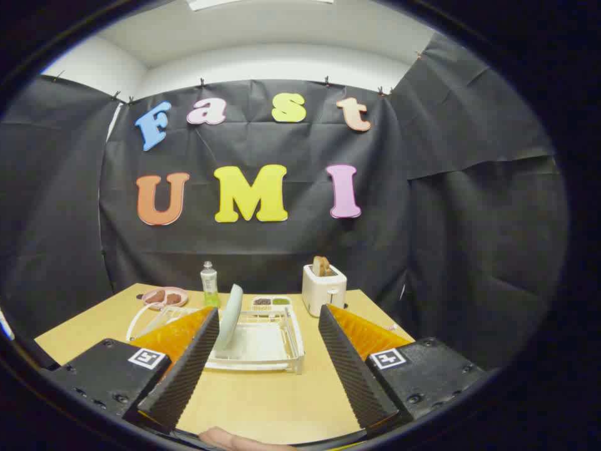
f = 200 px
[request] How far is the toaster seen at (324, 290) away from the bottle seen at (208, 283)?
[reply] 0.412 m
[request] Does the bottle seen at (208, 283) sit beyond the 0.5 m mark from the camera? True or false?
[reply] true
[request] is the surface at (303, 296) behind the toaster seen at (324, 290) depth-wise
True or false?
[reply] true
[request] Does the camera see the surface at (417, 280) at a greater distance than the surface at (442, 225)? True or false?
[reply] true
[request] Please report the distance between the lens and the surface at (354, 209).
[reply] 1.015 m
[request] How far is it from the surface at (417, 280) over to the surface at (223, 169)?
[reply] 1.198 m
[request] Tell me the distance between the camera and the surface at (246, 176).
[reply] 0.918 m
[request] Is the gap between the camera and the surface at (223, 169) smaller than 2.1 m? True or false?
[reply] true
